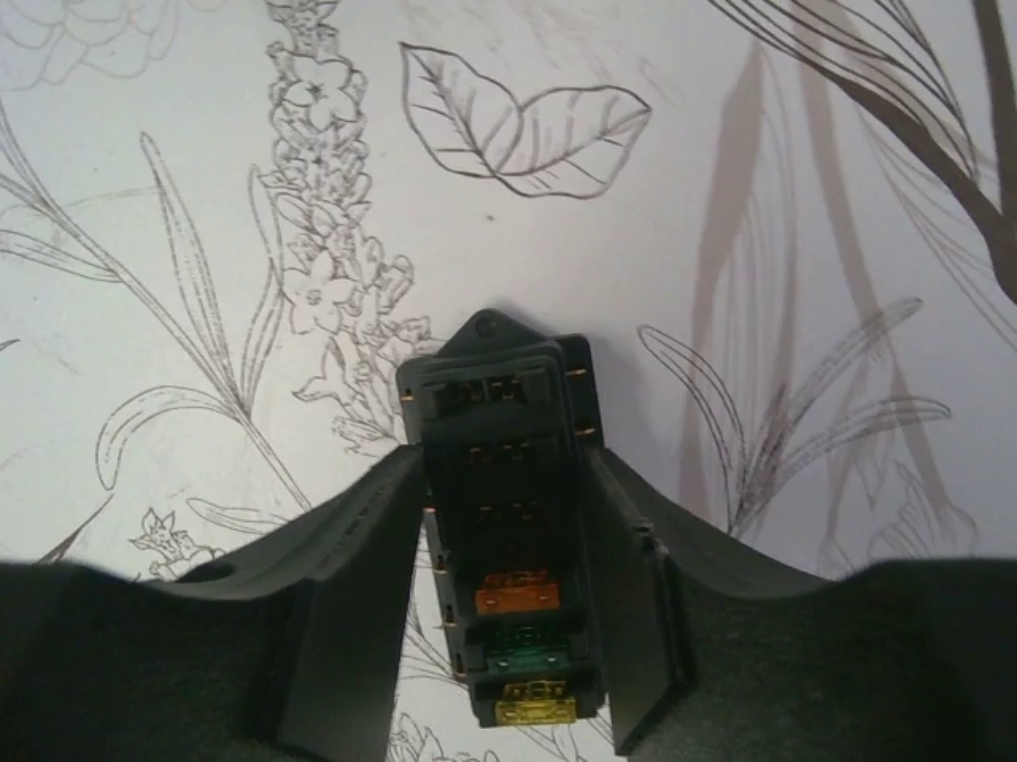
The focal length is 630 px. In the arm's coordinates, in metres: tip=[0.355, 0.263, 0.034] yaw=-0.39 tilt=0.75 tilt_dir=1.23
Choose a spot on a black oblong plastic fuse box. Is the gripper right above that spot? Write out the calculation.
Black oblong plastic fuse box: pixel (506, 413)
Going straight down, the gripper lands at: (490, 458)
Gap right in the image ≈ 0.004 m
Gap up in the image ≈ 0.011 m
Image right, in the arm's axes = (cos(yaw), sin(yaw)) = (cos(-0.39), sin(-0.39)) = (0.925, -0.380)
Image up, in the arm's axes = (-sin(yaw), cos(yaw)) = (0.380, 0.925)
Move = gap right · image right + gap up · image up = 0.004 · (0.925, -0.380) + 0.011 · (0.380, 0.925) = (0.008, 0.009) m
New position = tip + move = (0.355, 0.263) + (0.008, 0.009) = (0.363, 0.272) m
Length of the move = √(0.008² + 0.009²) = 0.012 m
Lined up (within 0.02 m)? 0.012 < 0.02, so yes
